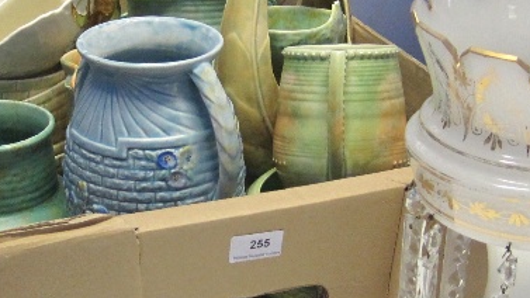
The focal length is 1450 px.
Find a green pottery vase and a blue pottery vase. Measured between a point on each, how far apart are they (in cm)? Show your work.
Green pottery vase: pixel (253, 30), depth: about 110.2 cm
Blue pottery vase: pixel (151, 120), depth: about 102.6 cm
Difference in the image plane: about 10.3 cm
Depth difference = 110.2 - 102.6 = 7.6 cm
Straight-line distance = sqrt(difference in the image plane^2 + depth difference^2) = sqrt(10.3^2 + 7.6^2) = 12.8 cm
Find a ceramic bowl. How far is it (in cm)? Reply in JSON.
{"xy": [21, 41], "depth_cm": 115.1}
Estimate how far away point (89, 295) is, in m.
0.984
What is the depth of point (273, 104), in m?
1.125
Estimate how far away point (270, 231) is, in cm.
101.5
